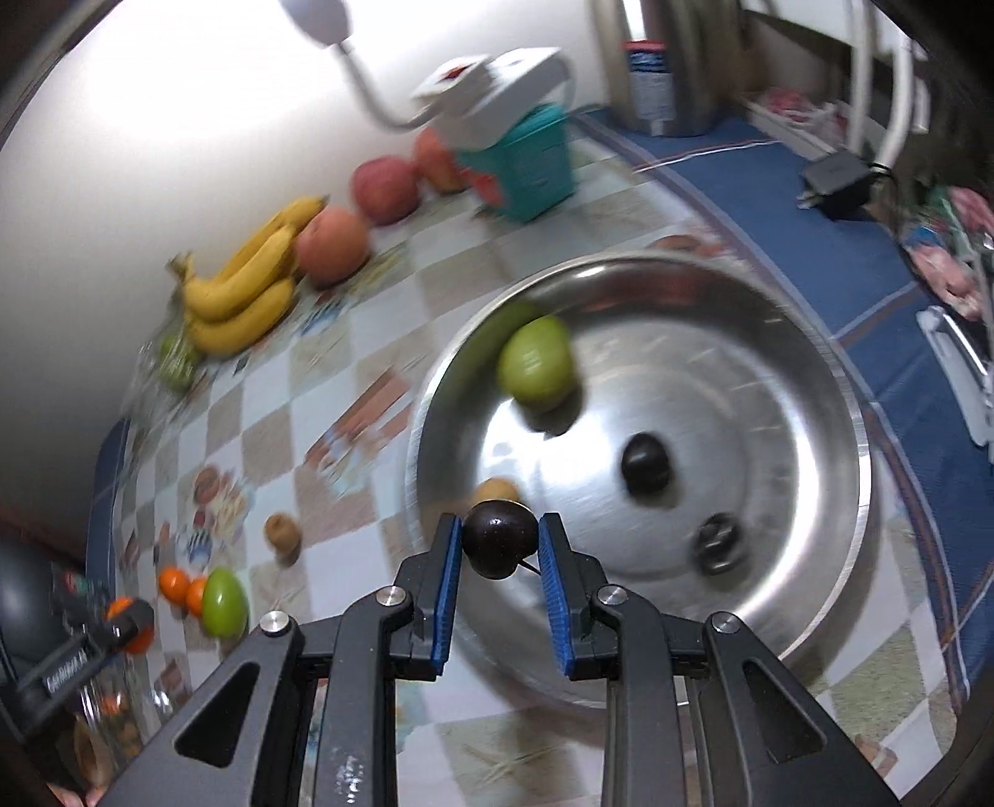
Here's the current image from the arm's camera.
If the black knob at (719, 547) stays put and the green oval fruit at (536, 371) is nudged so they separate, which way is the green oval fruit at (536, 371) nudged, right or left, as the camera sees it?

Left.

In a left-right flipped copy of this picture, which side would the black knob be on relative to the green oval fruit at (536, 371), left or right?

Left.

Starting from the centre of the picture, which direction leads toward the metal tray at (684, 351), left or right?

Right.

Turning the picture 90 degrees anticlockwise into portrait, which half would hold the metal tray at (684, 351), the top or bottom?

Top.

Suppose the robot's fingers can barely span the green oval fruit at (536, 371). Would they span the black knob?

Yes.

